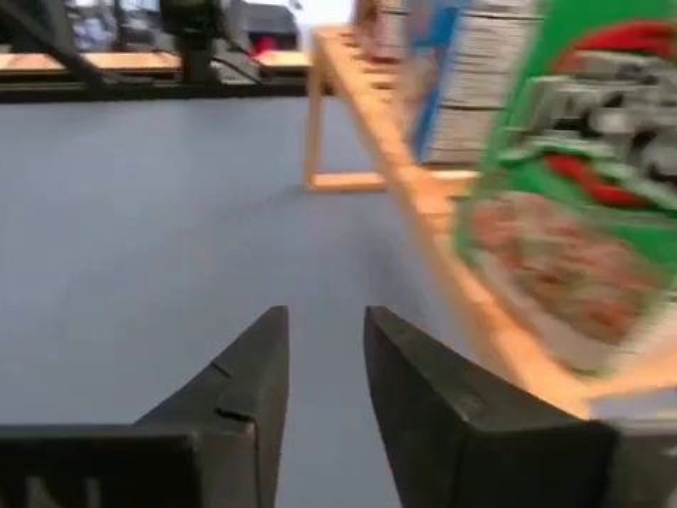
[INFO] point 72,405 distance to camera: 300 mm
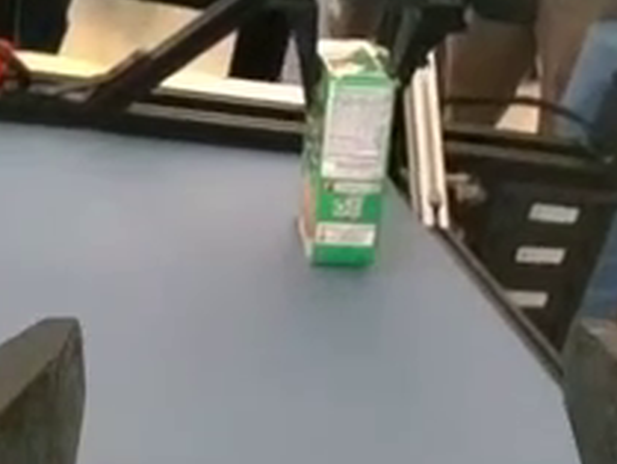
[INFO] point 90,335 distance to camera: 461 mm
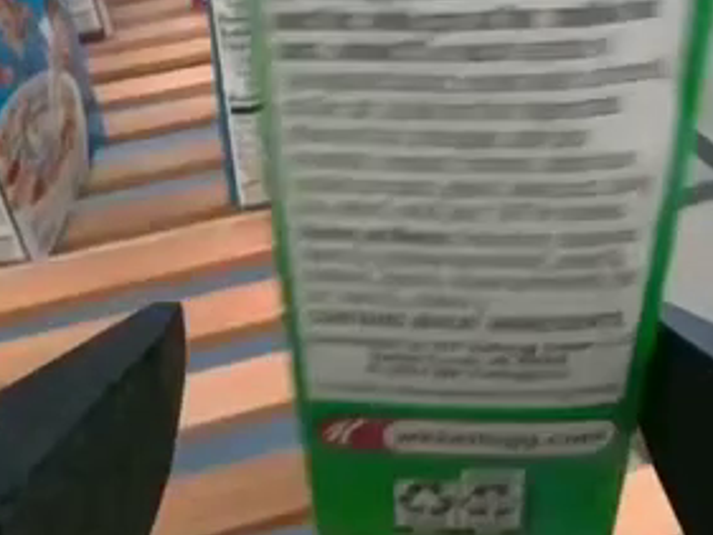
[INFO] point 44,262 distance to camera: 224 mm
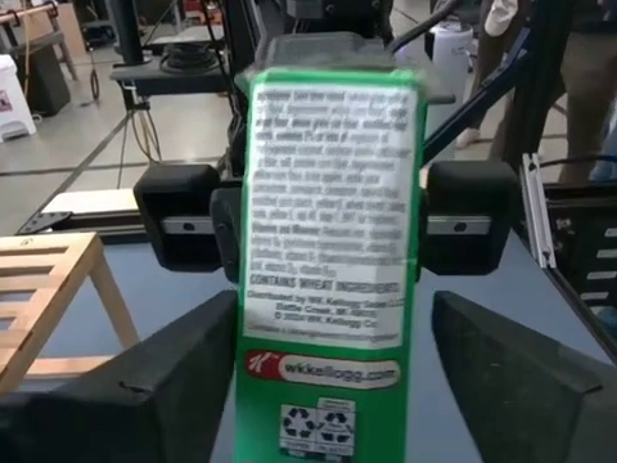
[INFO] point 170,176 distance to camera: 198 mm
